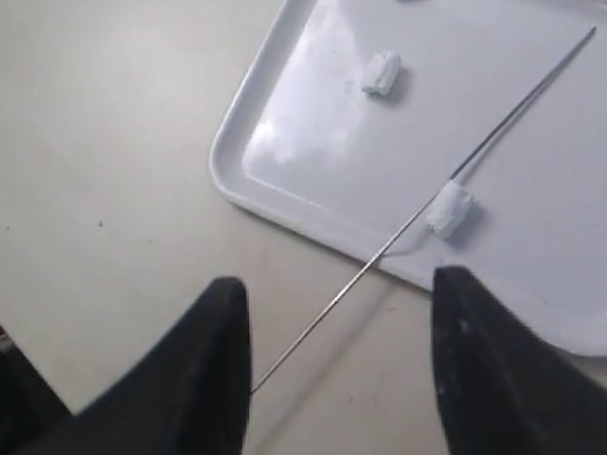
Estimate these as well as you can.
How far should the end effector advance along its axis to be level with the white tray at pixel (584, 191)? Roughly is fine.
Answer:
Roughly 23 centimetres.
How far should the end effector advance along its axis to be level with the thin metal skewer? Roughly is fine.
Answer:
Roughly 28 centimetres.
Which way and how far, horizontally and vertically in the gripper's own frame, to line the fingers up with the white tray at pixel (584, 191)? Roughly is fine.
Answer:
The gripper should go 14 centimetres to the right and 8 centimetres down.
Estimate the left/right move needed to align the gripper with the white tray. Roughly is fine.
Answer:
Should be 14 centimetres to the right.
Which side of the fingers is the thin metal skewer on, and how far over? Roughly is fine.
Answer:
Around 13 centimetres to the right.
